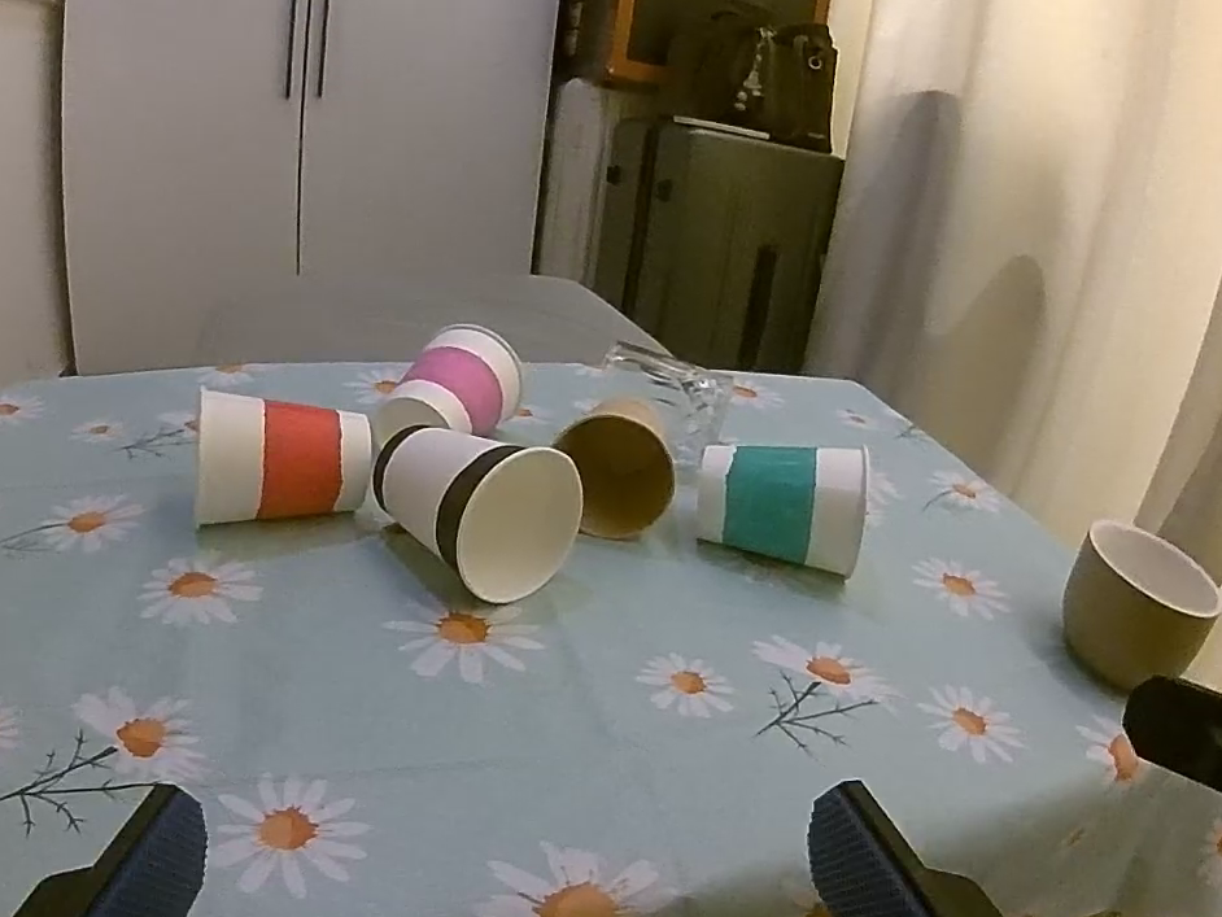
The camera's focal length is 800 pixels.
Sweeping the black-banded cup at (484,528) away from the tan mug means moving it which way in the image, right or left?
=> Left.
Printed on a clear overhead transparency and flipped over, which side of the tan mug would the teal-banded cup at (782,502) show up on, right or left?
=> Right.
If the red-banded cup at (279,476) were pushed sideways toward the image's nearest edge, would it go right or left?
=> Left.
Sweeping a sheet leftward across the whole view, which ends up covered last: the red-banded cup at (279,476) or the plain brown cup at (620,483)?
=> The red-banded cup.
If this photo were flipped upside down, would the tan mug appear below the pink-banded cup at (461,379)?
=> No.
